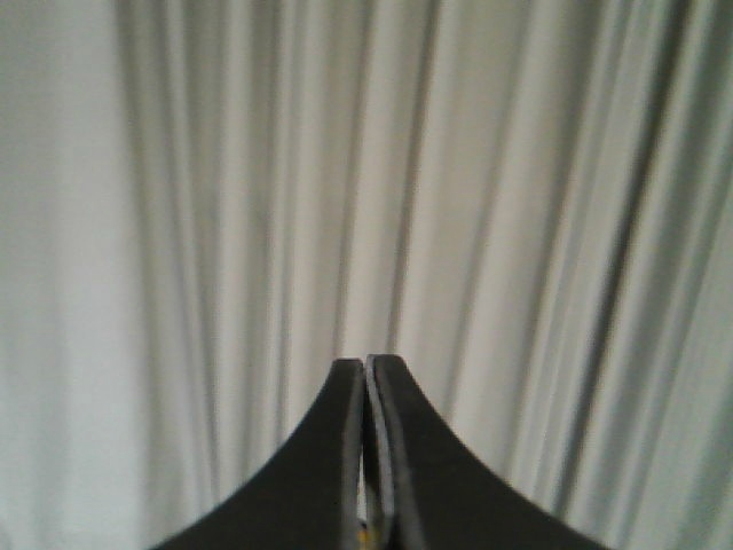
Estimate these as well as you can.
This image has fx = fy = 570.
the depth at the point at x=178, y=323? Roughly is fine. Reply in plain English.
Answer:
Roughly 1.13 m.
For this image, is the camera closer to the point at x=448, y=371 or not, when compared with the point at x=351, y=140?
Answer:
no
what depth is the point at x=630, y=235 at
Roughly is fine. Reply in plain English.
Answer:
About 1.15 m from the camera.
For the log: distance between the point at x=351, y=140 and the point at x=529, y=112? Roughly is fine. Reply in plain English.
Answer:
About 0.33 m.
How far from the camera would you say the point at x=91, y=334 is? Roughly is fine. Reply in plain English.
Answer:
Approximately 1.04 m.
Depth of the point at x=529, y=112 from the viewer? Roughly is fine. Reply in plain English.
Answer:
Somewhere near 1.04 m.
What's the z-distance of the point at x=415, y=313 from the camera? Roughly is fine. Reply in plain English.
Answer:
The camera is 1.14 m from the point at x=415, y=313.
